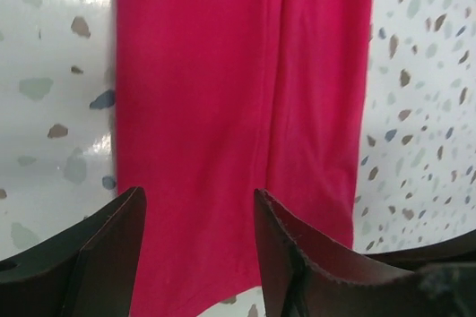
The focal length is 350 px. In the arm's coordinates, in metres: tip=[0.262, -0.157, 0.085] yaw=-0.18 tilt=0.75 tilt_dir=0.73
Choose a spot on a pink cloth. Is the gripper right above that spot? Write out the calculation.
Pink cloth: at (244, 13)
Spot straight below the gripper: (140, 149)
Gap right in the image ≈ 0.071 m
Gap up in the image ≈ 0.079 m
Image right, in the arm's axes = (cos(yaw), sin(yaw)) = (cos(-0.18), sin(-0.18)) = (0.984, -0.179)
Image up, in the arm's axes = (-sin(yaw), cos(yaw)) = (0.179, 0.984)
Move = gap right × image right + gap up × image up = 0.071 × (0.984, -0.179) + 0.079 × (0.179, 0.984) = (0.084, 0.065) m
Target = tip + move = (0.262, -0.157) + (0.084, 0.065) = (0.346, -0.092) m
Distance to move = √(0.084² + 0.065²) = 0.106 m
Lined up (within 0.02 m)? 0.106 ≥ 0.02, so no
